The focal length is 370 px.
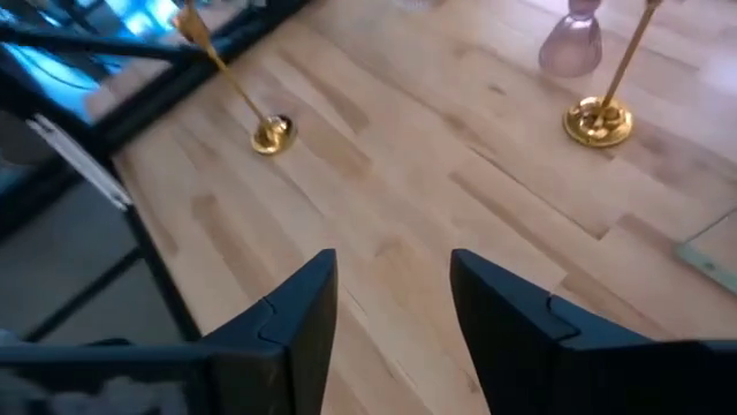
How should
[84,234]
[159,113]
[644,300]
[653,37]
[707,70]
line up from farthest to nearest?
[159,113], [84,234], [653,37], [707,70], [644,300]

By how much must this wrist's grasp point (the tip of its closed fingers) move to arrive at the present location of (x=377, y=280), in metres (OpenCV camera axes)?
(0.001, 0.059, 0.280)

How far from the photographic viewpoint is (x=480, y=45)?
49.5 centimetres

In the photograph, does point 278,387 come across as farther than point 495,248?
No

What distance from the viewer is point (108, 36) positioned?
491 millimetres

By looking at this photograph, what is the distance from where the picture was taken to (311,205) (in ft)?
1.474

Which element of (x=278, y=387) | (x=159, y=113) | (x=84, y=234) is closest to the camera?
(x=278, y=387)

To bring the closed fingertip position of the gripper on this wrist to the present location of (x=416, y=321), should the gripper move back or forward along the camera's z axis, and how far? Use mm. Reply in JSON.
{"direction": "forward", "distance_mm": 253}

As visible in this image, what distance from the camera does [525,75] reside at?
1.498 feet

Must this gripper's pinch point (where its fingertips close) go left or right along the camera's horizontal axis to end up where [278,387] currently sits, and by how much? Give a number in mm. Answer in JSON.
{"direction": "left", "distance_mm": 23}

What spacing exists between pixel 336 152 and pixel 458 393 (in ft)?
0.982

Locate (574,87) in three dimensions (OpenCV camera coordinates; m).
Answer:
(0.242, -0.138, 0.434)

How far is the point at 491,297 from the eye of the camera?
0.266 ft

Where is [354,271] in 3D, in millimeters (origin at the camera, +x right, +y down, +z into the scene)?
(-13, 70, 400)

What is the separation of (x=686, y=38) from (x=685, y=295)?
30.3cm

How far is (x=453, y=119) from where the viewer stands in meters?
0.455

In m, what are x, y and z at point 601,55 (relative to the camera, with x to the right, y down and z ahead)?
(0.280, -0.178, 0.442)

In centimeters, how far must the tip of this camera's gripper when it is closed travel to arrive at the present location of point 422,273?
28.1

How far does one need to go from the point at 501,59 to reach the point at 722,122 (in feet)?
0.775

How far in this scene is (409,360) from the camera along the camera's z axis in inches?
13.71

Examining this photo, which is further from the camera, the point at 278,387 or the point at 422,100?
the point at 422,100

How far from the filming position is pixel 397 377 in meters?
0.344

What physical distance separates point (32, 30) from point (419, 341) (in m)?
0.558

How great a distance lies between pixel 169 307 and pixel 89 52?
0.341 metres

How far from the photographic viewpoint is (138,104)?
595mm

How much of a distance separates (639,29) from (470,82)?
19.7cm

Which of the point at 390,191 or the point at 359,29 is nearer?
the point at 390,191
